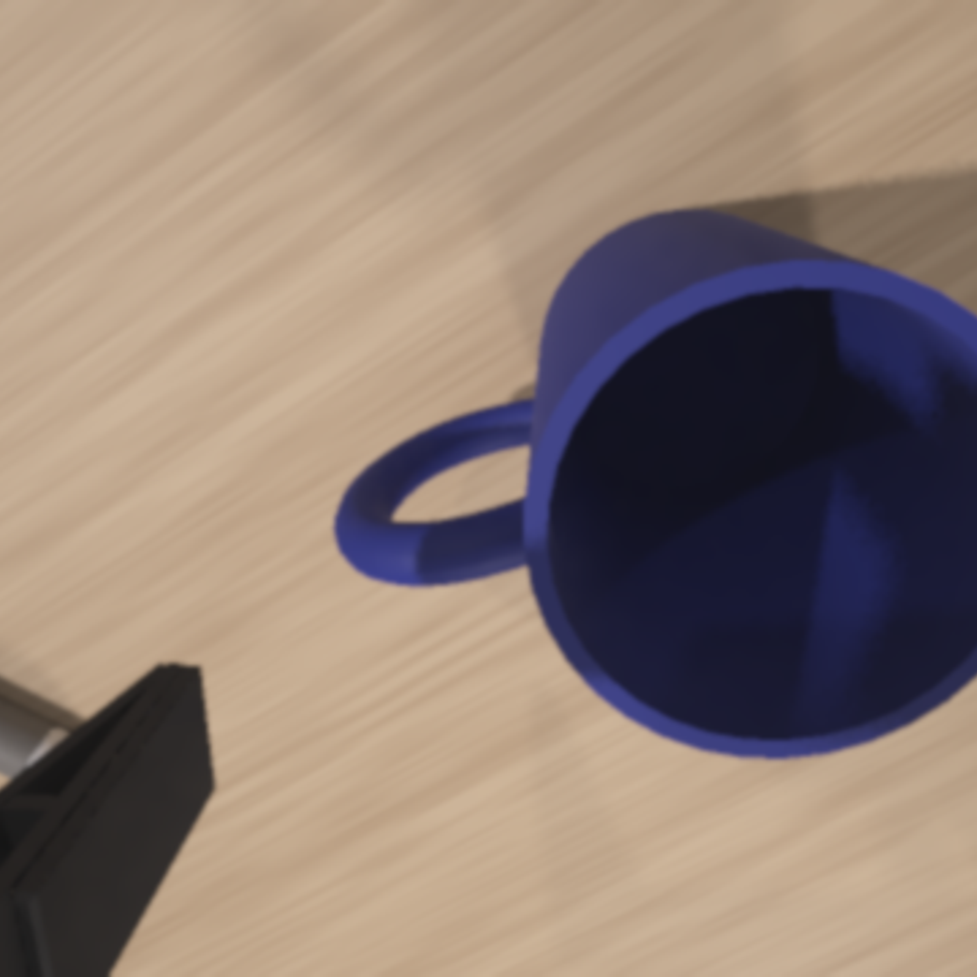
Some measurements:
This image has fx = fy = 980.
[request] vertical offset of the spot at pixel (362, 397) from the tool axis in the gripper frame?
[reply] 0.6cm up
[request] How far is the mug in front of your fingers, counting only the gripper's forward direction?
[reply] 11.7cm
[request] How far is the spot at pixel (362, 397) beyond where the jaws currently end, along the gripper axis?
[reply] 13.1cm
[request] In this wrist-cam shot, is the mug on the left or the right side of the fingers?
[reply] right
